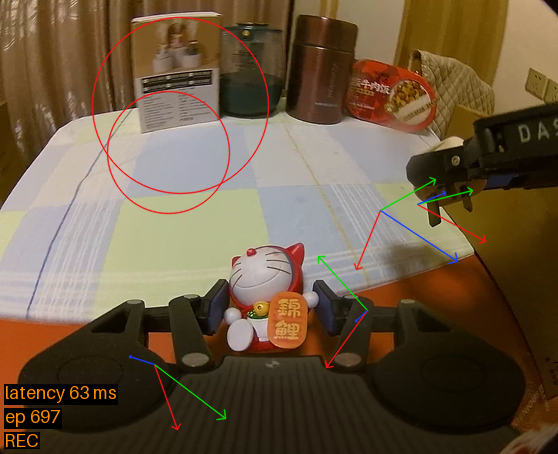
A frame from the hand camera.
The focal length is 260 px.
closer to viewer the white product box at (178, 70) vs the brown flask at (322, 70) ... the white product box
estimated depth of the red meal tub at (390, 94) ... 17.1 inches
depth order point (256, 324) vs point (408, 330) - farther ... point (256, 324)
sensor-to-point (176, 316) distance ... 3.3 inches
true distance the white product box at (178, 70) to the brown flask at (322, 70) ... 9.0 inches
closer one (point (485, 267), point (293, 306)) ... point (293, 306)
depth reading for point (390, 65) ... 16.1 inches
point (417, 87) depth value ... 16.3 inches
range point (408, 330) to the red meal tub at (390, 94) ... 19.8 inches
